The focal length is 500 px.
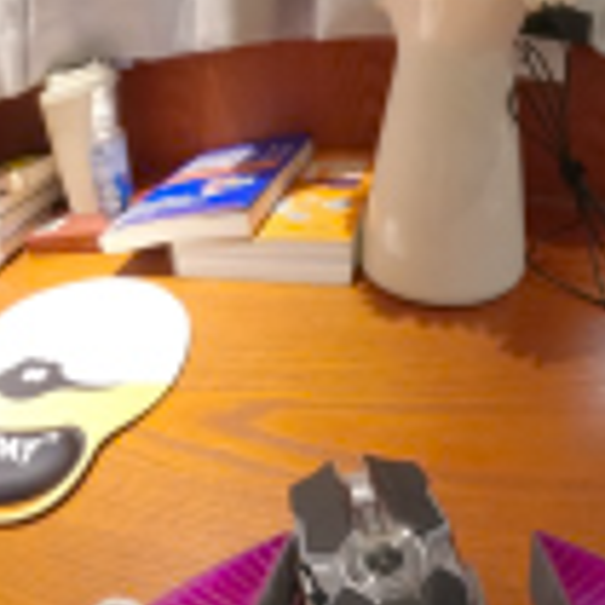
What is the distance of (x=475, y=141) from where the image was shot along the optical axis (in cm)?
30.0

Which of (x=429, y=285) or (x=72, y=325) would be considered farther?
(x=72, y=325)

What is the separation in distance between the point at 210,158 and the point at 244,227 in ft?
0.68

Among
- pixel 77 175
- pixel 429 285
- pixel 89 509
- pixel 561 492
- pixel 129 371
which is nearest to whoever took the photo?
pixel 561 492

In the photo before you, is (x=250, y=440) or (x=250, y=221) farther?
(x=250, y=221)

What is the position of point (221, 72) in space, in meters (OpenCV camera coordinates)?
(-0.101, -0.260, 0.527)

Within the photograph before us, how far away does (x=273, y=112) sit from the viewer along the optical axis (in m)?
0.54

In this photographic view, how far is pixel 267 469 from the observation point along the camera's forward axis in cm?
24.5

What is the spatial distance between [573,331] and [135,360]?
30.1 cm

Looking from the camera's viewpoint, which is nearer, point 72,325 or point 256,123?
point 72,325

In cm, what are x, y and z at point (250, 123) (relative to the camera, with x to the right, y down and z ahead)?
(-6.6, -20.4, 55.5)

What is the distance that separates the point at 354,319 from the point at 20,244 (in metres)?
0.43

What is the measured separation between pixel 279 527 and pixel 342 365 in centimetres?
11.7

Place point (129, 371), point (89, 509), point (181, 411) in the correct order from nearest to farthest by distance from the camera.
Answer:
point (89, 509)
point (181, 411)
point (129, 371)

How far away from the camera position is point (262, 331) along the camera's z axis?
347 millimetres

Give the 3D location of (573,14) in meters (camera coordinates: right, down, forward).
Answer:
(0.201, -0.241, 0.314)

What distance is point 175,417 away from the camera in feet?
0.93

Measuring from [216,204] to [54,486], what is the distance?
24.6 centimetres

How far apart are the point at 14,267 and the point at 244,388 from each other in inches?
14.65

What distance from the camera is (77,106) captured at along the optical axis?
45.1 centimetres

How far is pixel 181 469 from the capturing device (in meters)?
0.25

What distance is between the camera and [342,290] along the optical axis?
379mm

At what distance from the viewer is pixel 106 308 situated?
39.2cm
